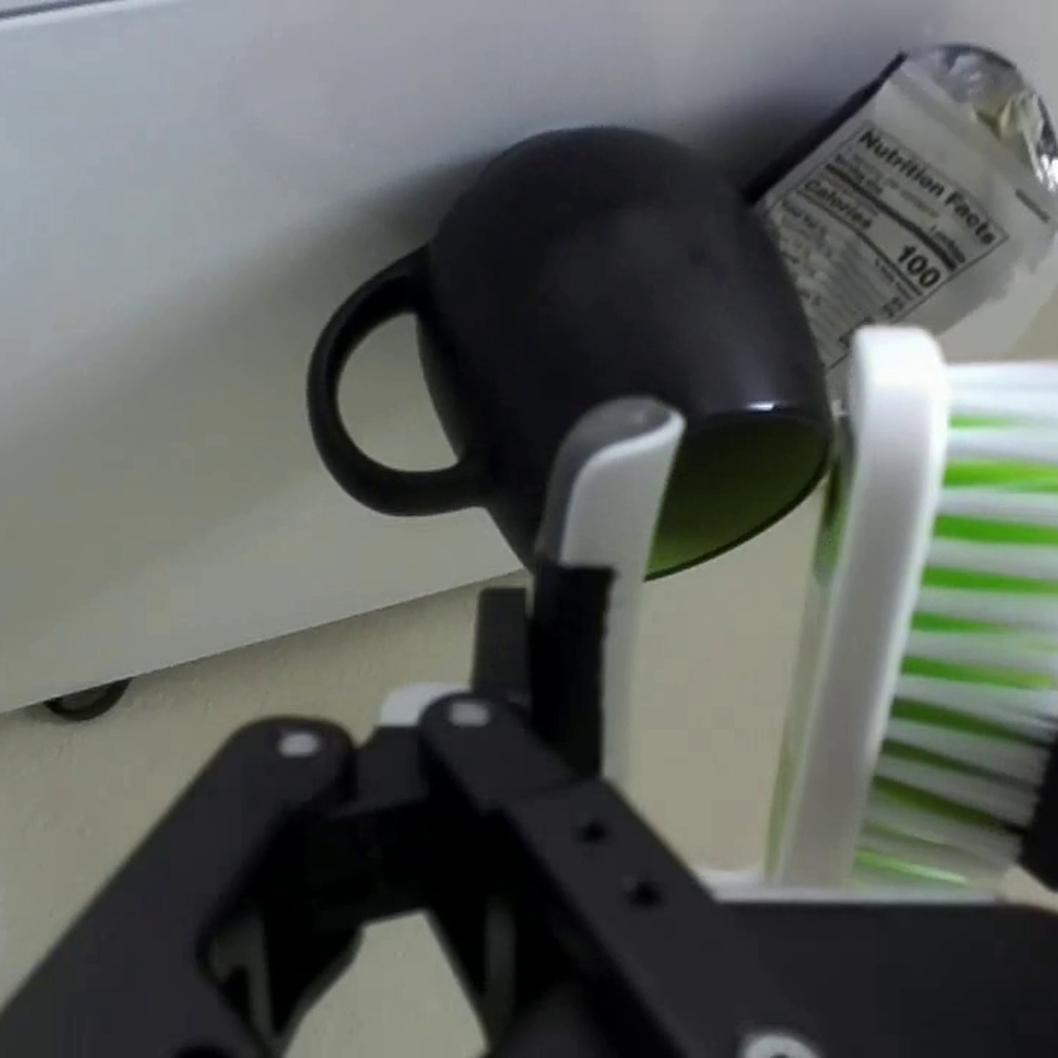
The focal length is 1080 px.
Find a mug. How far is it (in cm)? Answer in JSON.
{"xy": [594, 288], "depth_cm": 26.3}
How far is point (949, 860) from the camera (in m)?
0.138
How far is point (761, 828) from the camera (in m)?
0.517
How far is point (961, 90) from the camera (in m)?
0.282
